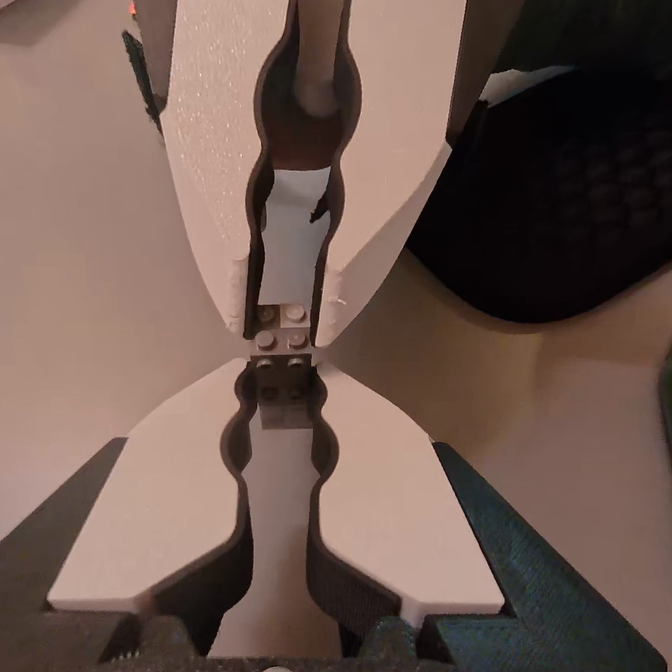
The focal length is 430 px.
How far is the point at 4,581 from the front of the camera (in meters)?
0.05

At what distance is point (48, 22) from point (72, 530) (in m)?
0.44

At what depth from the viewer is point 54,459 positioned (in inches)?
6.73

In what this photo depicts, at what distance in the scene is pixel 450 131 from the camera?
113 millimetres

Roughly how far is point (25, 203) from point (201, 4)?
0.690ft

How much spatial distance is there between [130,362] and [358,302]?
0.14m

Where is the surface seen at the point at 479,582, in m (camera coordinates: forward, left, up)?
(0.064, -0.021, -0.038)

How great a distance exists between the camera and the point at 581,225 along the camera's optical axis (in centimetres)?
23.3

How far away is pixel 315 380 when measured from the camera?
11.8 centimetres

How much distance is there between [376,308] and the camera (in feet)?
0.74

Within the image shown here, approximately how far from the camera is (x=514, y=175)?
251mm

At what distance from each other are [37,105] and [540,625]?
389mm

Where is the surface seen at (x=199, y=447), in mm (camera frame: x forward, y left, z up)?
(86, 29, -24)

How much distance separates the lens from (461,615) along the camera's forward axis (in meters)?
0.06

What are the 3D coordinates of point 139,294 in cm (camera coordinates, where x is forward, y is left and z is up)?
(22.1, 10.4, 2.0)

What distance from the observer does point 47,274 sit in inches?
8.85
